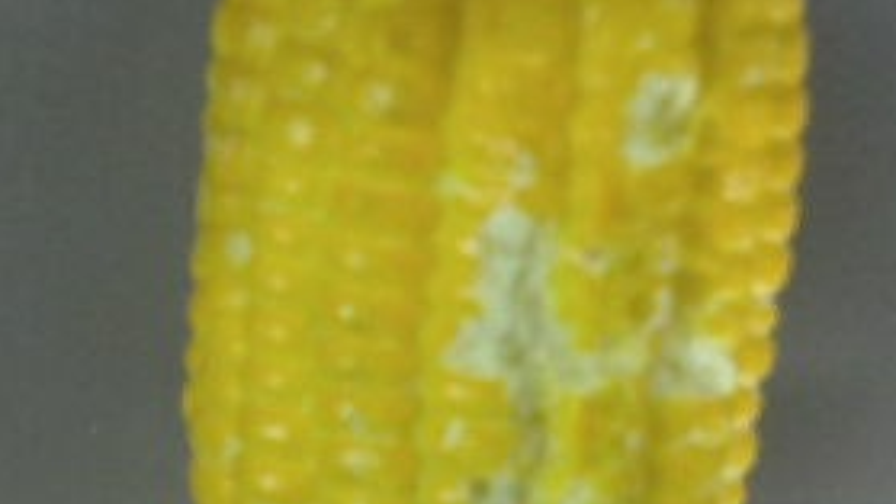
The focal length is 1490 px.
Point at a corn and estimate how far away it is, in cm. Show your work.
Location: (512, 62)
Edges: (189, 345), (756, 394)
Apparent size = √((756 - 189)² + (394 - 345)²) = 569 px
Actual size ≈ 4.6 cm
Depth = focal length · actual size / apparent size = 1490 · 4.6 / 569 = 12.0 cm
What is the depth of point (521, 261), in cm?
11.1
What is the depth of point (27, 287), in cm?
18.7
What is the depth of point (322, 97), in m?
0.114
